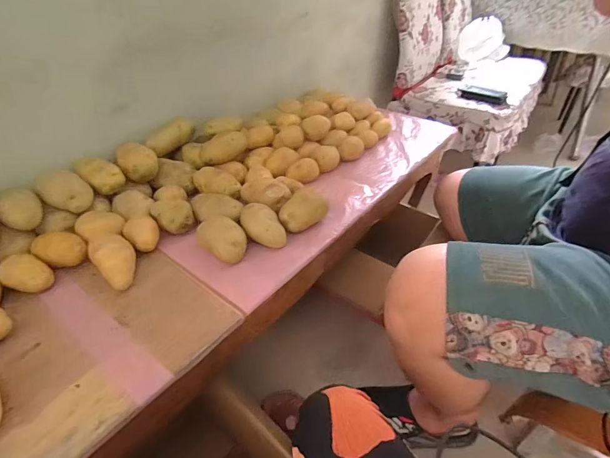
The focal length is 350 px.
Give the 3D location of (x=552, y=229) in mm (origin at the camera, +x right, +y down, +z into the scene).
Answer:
(455, 2, 643)

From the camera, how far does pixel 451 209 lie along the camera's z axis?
87.4 cm

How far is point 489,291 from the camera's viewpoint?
0.465 meters

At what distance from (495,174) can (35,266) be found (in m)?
0.917

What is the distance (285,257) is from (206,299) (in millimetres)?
139

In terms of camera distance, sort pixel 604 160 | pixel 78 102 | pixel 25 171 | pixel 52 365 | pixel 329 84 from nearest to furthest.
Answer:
pixel 52 365
pixel 604 160
pixel 25 171
pixel 78 102
pixel 329 84

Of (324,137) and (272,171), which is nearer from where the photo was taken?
(272,171)

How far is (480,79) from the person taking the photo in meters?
1.440

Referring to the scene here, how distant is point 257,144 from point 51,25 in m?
0.454

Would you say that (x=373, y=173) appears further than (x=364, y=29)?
No

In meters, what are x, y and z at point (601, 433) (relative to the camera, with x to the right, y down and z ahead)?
(0.452, 0.311, 0.534)

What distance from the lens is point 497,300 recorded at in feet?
1.511

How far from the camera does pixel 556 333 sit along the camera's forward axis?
1.451ft

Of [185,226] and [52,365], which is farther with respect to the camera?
[185,226]

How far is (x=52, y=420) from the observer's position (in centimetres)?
38.0

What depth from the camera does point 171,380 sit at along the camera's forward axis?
414mm

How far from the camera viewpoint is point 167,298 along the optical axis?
0.506 meters

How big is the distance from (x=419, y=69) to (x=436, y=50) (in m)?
0.161

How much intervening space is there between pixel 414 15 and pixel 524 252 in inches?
44.07

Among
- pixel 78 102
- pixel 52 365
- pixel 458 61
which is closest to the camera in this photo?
pixel 52 365

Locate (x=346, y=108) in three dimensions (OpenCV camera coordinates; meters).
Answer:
(0.110, -0.319, 0.928)

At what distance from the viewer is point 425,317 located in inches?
19.71

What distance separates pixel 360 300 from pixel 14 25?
0.954m
